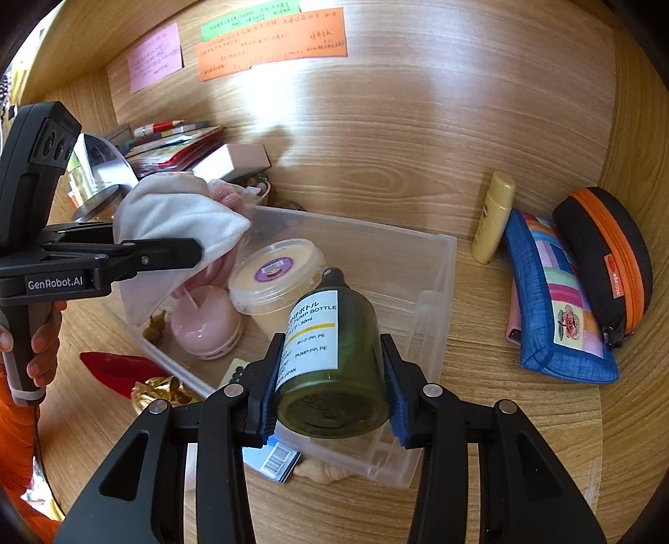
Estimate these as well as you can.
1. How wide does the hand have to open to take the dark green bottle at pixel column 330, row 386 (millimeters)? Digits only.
37
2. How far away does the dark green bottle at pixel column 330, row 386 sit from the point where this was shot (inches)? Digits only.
2.9
